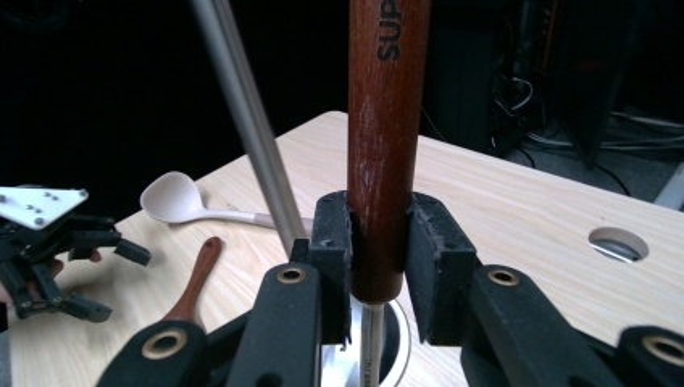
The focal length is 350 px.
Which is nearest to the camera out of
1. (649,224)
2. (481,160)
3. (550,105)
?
(649,224)

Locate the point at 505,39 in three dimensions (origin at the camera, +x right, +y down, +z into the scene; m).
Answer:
(0.648, -0.607, 1.376)

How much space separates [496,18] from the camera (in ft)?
3.79

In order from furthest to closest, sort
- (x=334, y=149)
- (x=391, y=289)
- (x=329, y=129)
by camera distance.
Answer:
1. (x=329, y=129)
2. (x=334, y=149)
3. (x=391, y=289)

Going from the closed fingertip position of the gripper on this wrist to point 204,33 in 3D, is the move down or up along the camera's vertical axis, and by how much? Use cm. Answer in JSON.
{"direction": "up", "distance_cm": 8.1}

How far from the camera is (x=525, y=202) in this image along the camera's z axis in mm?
428

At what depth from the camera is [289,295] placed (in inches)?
2.50

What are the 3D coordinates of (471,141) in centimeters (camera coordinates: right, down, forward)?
(54.8, -21.9, 147.2)

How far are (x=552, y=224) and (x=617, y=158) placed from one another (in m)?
1.51

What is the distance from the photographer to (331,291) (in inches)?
2.96

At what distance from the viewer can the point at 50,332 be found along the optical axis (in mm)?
393

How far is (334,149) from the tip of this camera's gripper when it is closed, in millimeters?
506

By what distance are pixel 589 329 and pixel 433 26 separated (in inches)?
49.13

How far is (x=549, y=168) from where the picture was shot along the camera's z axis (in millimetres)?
1559

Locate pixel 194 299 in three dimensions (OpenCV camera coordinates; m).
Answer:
(-0.161, 0.116, 0.383)

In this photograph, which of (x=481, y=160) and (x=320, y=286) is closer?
(x=320, y=286)

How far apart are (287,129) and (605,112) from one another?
44.19 inches

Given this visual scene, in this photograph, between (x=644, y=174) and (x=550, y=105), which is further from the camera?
(x=550, y=105)

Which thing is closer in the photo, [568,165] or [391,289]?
[391,289]

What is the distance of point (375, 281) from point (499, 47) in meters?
1.44

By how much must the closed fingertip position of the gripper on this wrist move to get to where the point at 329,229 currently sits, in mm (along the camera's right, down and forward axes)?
(-12, 2, -31)

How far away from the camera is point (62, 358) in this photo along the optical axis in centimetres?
36.3

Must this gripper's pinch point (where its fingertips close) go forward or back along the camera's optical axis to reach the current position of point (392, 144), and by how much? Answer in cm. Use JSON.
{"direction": "back", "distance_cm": 3.0}

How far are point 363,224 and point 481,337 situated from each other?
3.7 cm

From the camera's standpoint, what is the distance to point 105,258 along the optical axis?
47.9 centimetres

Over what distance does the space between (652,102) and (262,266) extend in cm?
218.5

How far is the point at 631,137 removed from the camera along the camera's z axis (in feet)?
5.38
